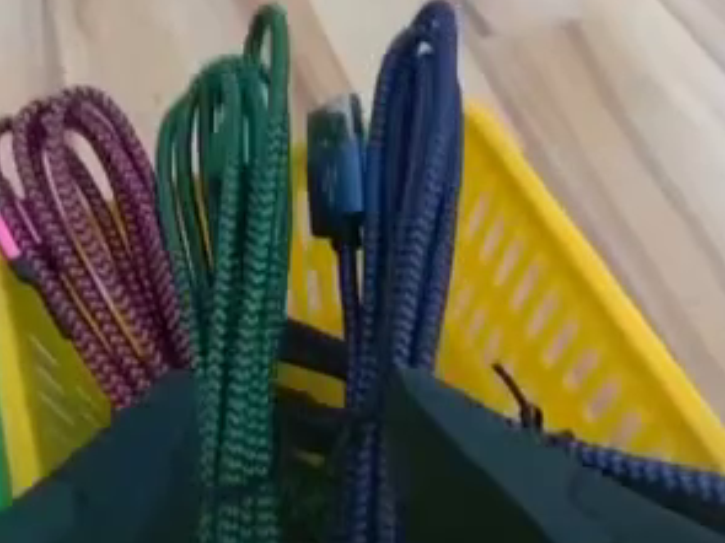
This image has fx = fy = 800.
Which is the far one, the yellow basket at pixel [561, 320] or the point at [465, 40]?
It would be the point at [465, 40].
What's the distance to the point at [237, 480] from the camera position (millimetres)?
Its depth is about 124 mm.
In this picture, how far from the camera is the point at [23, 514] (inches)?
2.4 in.
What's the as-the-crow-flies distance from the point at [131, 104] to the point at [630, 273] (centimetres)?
My estimate is 16.1 cm.
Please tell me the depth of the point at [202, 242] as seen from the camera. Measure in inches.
5.7 in or so.
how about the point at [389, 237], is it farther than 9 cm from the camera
yes
